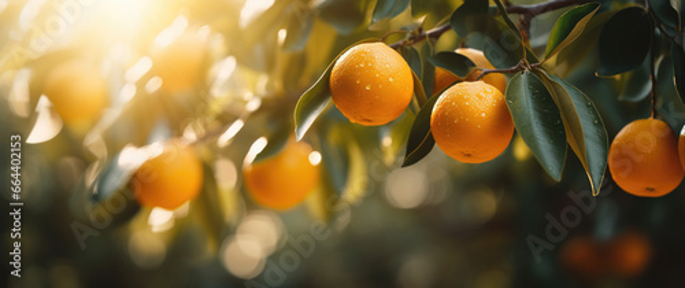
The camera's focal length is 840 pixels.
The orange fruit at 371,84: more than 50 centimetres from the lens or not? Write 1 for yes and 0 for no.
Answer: 1
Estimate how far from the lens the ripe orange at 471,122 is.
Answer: 64.8 centimetres
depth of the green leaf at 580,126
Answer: 64.4 centimetres
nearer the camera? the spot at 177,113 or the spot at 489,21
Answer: the spot at 489,21
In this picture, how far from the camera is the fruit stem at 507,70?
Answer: 68.5 centimetres
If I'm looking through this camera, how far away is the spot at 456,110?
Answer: 64.7 centimetres
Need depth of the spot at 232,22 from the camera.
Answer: 100.1 centimetres
